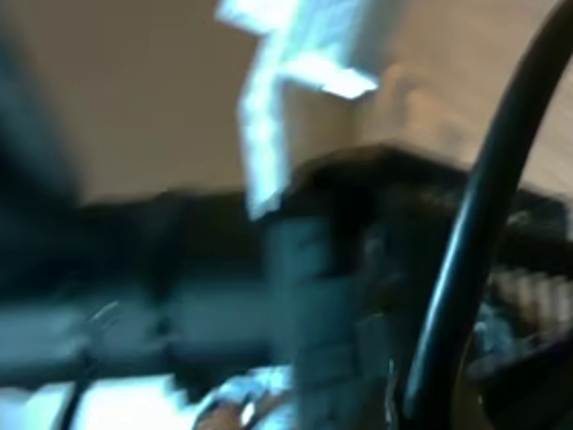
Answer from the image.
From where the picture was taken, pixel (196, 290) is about 18cm away.
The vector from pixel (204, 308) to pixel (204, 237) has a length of 2cm.
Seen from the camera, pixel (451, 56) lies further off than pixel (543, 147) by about 12cm.
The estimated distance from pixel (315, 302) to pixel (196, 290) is 4cm.
